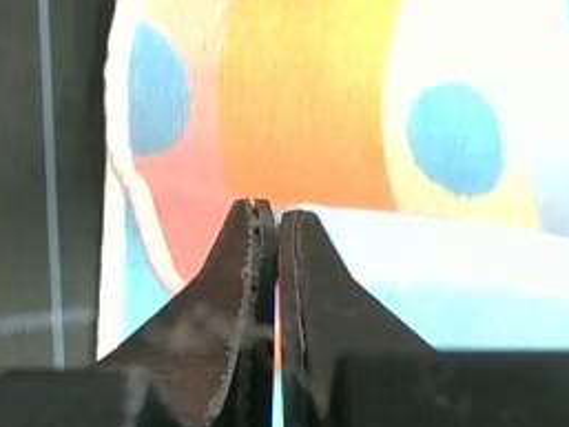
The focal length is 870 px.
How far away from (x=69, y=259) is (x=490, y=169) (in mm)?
154

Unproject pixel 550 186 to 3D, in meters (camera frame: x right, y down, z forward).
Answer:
(0.101, -0.010, 0.330)

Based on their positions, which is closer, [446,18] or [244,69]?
[244,69]

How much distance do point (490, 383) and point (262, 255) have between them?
86mm

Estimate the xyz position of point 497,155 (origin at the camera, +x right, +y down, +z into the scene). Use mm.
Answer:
(79, -22, 321)

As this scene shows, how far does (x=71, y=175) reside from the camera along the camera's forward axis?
0.263m

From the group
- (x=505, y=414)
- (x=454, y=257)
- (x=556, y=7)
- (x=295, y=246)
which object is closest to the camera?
(x=505, y=414)

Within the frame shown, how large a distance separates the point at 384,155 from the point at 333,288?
0.651 feet

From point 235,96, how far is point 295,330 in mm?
189

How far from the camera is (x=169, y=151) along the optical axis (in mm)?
267

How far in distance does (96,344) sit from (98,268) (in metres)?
0.022

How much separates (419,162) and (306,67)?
0.054 m

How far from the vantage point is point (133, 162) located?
263 mm

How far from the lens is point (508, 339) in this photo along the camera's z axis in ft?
0.673

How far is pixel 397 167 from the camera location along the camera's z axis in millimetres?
302

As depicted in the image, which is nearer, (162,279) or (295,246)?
(295,246)

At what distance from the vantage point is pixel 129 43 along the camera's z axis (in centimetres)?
26.2

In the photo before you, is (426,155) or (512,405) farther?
(426,155)

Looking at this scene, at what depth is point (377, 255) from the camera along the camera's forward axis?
0.583 ft

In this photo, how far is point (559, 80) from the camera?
334mm

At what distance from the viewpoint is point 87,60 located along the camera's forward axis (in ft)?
0.868

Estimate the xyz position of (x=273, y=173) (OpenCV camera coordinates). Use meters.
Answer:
(-0.004, -0.013, 0.279)

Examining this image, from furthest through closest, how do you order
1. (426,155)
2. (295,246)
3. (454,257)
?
(426,155) → (454,257) → (295,246)
